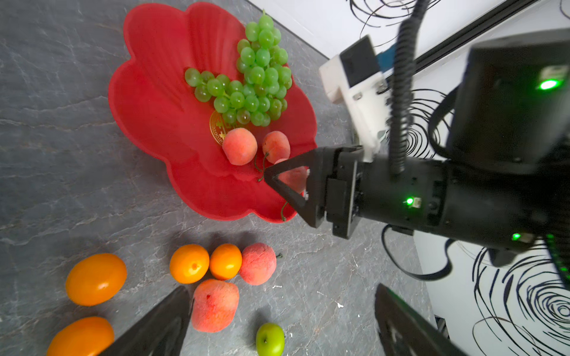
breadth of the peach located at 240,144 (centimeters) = 4
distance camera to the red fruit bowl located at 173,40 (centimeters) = 21
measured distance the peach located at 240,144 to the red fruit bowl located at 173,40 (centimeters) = 12
